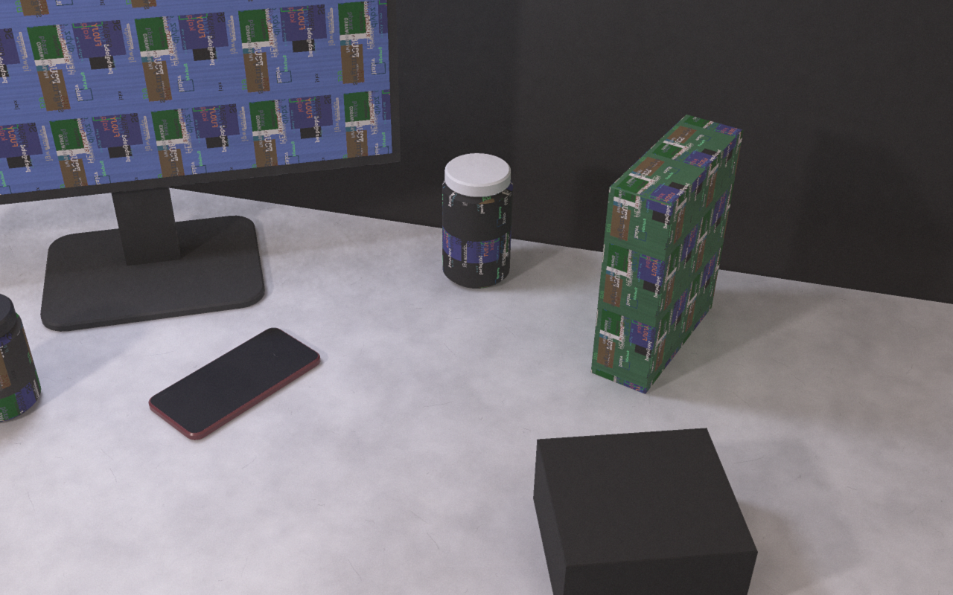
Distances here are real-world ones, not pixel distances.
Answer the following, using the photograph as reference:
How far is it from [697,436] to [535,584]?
17.3cm

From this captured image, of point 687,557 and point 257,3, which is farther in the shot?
point 257,3

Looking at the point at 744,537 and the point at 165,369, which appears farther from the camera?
the point at 165,369

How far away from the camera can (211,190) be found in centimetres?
145.3

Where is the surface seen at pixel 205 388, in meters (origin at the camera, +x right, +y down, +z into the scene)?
(-0.247, 0.083, 0.986)

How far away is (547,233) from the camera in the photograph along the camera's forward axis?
136.1cm

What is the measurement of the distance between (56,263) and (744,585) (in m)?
0.770

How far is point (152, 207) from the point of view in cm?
110.7

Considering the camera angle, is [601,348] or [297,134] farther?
[297,134]

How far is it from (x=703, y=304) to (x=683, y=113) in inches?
10.22

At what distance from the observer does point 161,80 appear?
102.2 centimetres

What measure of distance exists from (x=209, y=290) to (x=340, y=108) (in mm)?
229

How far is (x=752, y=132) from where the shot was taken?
3.991ft

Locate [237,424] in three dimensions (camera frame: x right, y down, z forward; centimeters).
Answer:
(-21.2, 11.3, 96.1)

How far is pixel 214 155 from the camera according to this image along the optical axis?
1.080 meters

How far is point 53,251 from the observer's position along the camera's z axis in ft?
3.802

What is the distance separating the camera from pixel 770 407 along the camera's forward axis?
3.245 feet
